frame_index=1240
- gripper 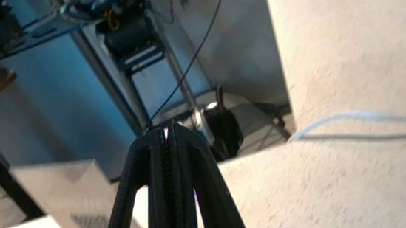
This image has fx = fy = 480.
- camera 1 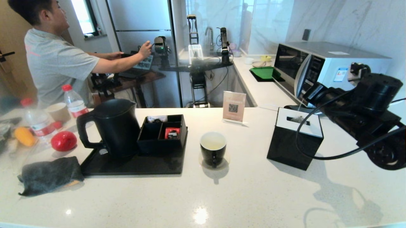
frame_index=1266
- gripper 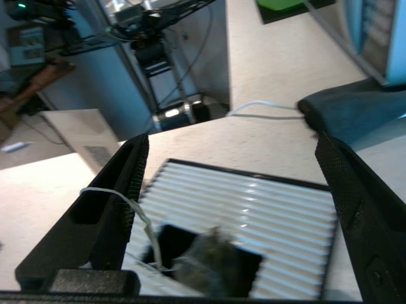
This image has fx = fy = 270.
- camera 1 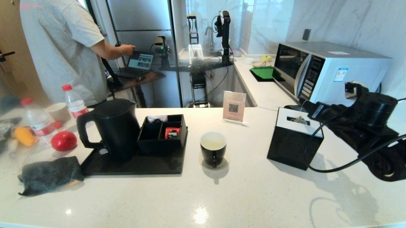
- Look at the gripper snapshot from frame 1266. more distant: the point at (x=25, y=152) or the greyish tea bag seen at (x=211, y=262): the point at (x=25, y=152)
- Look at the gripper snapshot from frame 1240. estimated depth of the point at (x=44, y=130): 6.0ft
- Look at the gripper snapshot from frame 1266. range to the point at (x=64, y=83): 5.5ft
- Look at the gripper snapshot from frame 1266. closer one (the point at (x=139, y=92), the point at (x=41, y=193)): the point at (x=41, y=193)
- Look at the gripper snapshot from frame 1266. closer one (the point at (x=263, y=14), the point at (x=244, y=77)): the point at (x=244, y=77)
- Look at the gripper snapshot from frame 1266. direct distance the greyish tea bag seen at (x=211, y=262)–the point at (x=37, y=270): 0.3ft
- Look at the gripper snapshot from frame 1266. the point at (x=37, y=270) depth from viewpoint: 0.2ft
